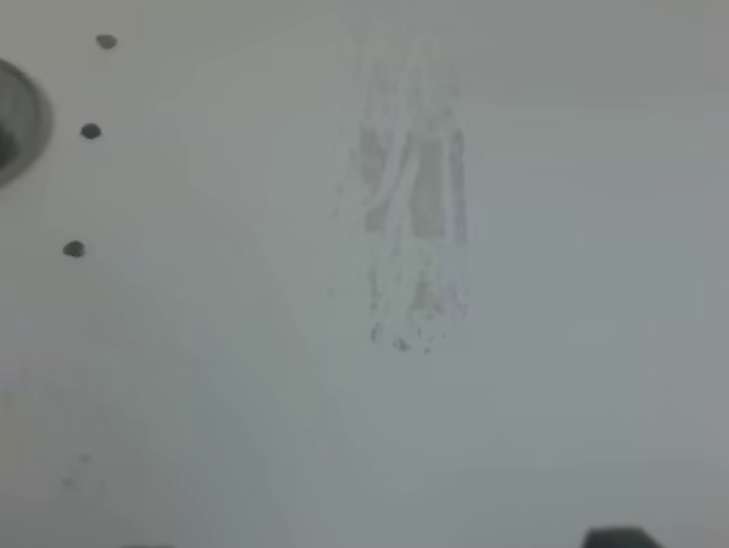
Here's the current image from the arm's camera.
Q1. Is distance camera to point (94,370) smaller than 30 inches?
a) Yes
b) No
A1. a)

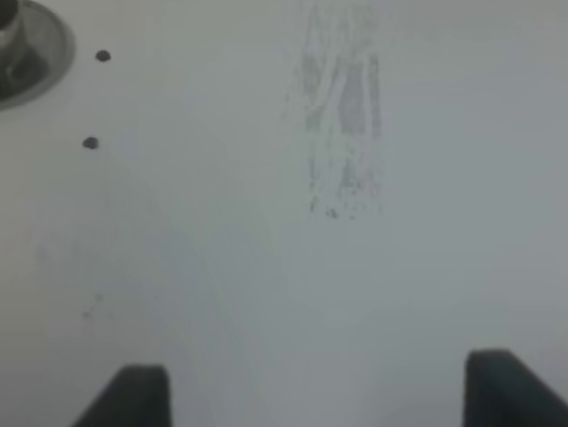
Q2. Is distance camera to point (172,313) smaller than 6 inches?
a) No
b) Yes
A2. a)

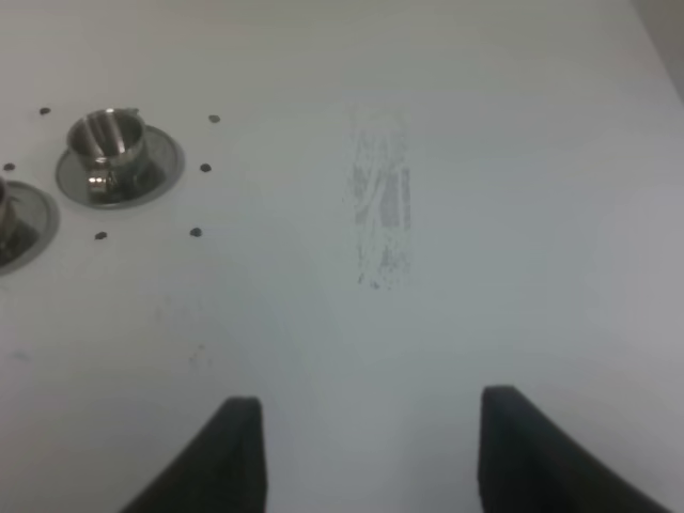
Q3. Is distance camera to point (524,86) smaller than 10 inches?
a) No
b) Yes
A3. a)

